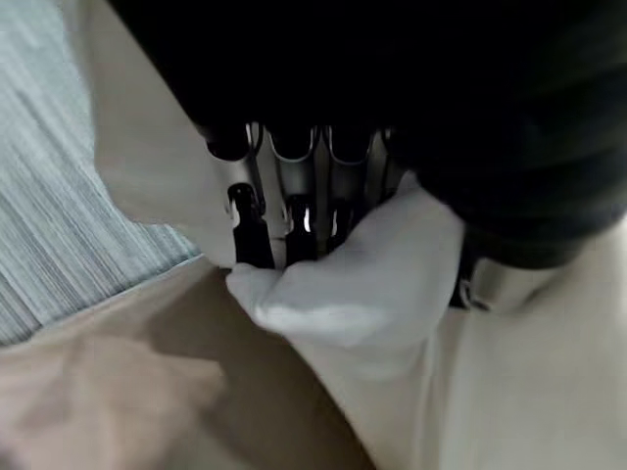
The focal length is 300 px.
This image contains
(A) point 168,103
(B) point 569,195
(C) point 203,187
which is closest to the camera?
(B) point 569,195

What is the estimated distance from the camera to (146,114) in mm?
122

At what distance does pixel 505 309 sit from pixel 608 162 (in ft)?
0.250

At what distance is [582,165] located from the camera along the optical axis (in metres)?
0.063

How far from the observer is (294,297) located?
3.81 inches

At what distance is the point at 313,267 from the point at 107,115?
109 mm

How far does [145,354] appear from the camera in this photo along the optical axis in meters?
0.233

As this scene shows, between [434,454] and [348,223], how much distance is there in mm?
138

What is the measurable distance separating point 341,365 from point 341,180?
0.260 ft

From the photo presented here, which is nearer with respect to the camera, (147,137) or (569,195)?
(569,195)

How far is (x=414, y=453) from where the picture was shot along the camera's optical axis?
0.166 m

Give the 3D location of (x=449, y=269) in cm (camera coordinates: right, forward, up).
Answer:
(4.0, 9.4, -0.8)

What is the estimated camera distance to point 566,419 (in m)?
0.137

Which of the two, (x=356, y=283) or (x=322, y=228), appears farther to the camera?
(x=322, y=228)

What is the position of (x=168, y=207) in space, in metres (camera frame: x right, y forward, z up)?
(-0.082, 0.159, 0.020)

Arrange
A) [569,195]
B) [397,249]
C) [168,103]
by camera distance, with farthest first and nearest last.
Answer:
[168,103] > [397,249] > [569,195]

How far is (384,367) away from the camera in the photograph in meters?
0.128

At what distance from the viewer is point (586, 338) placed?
12.9cm

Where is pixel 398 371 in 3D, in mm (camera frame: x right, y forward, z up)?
(35, 134, -58)

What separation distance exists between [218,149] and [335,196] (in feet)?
0.154

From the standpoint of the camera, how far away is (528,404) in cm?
14.1

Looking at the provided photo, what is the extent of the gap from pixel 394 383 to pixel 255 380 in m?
0.120

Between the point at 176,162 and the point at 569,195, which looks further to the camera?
the point at 176,162
